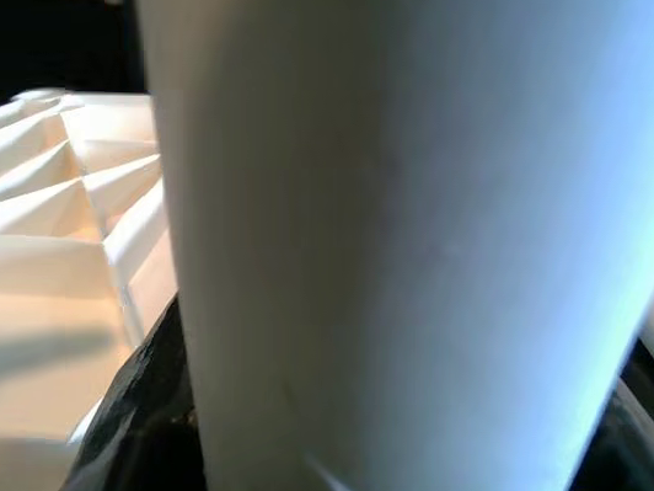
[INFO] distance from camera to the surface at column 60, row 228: 25.8cm
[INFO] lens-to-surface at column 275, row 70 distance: 4.3cm
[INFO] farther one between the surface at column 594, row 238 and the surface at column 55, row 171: the surface at column 55, row 171
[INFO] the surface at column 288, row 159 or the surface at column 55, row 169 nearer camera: the surface at column 288, row 159
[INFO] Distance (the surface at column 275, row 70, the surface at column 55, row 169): 33.0cm
